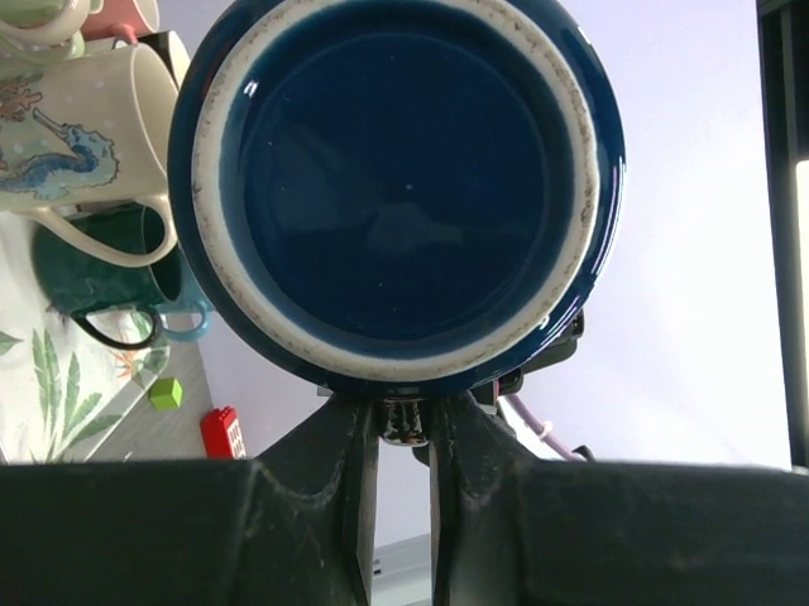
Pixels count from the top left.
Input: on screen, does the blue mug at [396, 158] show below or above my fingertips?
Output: above
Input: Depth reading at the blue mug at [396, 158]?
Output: 10.3 cm
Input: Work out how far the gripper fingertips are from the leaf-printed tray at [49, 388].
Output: 37.3 cm
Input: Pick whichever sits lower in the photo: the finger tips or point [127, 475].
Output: point [127, 475]
